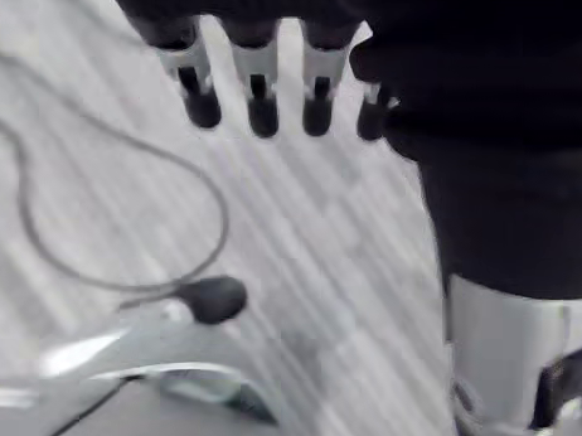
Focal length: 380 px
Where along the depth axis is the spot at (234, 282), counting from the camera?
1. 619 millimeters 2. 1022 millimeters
1
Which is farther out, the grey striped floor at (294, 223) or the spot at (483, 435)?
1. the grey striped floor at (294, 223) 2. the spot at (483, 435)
1
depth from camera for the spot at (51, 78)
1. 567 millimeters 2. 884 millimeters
1
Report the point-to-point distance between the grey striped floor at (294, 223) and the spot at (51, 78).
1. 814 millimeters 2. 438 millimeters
2
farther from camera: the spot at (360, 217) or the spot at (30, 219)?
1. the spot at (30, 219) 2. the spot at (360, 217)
2
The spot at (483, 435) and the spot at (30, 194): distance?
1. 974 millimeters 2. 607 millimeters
2
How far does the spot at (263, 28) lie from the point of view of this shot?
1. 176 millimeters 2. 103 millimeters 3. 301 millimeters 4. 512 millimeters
2
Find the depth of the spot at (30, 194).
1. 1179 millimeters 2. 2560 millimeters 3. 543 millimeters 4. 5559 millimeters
3
